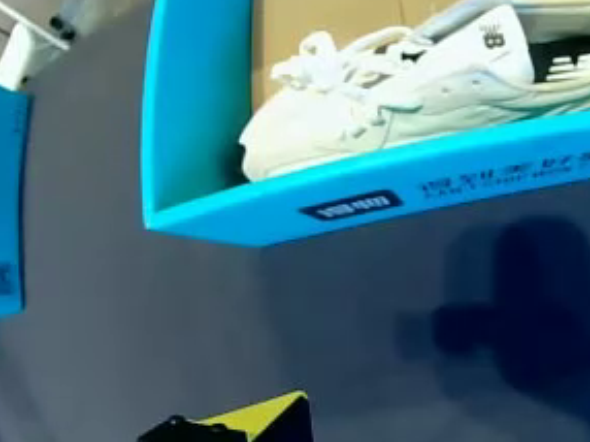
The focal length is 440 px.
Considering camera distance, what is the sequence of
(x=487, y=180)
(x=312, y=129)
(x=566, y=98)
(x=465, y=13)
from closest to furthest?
(x=566, y=98), (x=465, y=13), (x=487, y=180), (x=312, y=129)

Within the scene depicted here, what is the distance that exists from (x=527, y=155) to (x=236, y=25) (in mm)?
291

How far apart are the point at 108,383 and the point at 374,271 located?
1.078 feet

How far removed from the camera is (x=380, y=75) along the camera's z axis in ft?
0.80

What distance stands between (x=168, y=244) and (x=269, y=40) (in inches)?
8.19

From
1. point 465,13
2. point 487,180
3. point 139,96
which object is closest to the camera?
point 465,13

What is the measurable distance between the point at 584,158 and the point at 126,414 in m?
0.48

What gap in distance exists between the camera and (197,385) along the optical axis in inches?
15.01

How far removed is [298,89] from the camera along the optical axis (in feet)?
0.94

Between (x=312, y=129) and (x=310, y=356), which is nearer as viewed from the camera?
(x=312, y=129)

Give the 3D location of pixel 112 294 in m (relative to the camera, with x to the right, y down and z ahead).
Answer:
(-0.203, 0.071, 0.437)

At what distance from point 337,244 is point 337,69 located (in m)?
0.14

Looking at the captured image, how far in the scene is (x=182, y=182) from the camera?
0.894ft

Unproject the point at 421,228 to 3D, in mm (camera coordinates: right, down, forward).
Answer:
(95, 5, 314)

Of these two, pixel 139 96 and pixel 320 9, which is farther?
pixel 139 96

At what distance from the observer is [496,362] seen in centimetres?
28.0

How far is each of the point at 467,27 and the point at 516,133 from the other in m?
0.09

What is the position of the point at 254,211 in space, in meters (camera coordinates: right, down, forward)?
(-0.023, -0.005, 0.240)

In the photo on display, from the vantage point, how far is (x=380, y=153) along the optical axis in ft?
0.62

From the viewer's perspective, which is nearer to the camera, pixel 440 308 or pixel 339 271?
pixel 440 308

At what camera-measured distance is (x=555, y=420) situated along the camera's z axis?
0.837 feet

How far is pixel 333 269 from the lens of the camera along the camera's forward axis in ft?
1.11

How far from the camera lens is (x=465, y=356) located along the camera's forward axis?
29.0 cm
